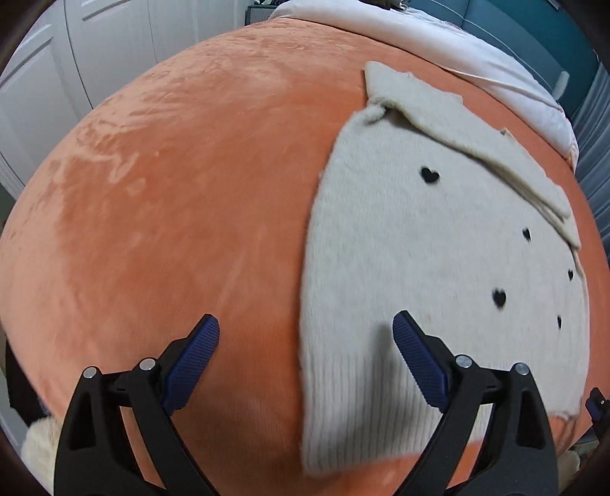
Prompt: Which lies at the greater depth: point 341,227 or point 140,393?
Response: point 341,227

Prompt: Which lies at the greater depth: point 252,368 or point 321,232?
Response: point 321,232

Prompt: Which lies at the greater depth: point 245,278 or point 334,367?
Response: point 245,278

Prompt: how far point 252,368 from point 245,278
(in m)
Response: 0.052 m

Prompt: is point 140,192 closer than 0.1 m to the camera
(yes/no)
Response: no

